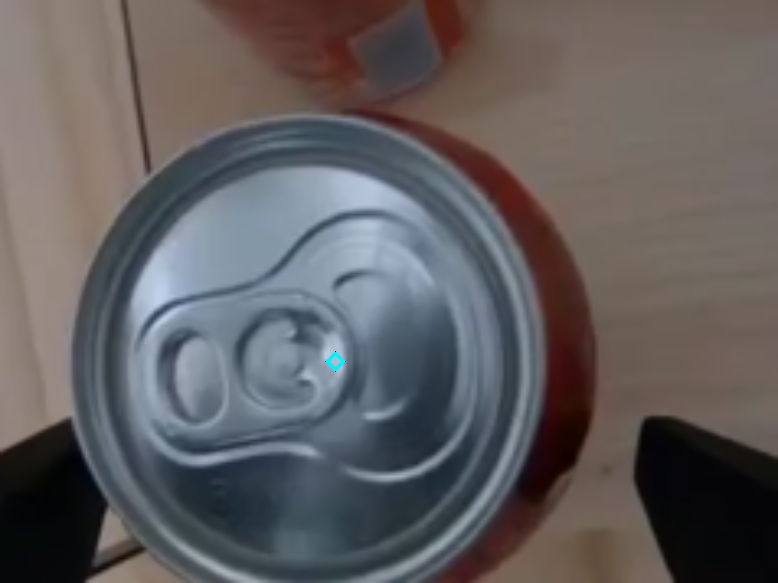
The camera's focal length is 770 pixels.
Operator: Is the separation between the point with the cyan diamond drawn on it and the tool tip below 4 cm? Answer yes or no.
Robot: yes
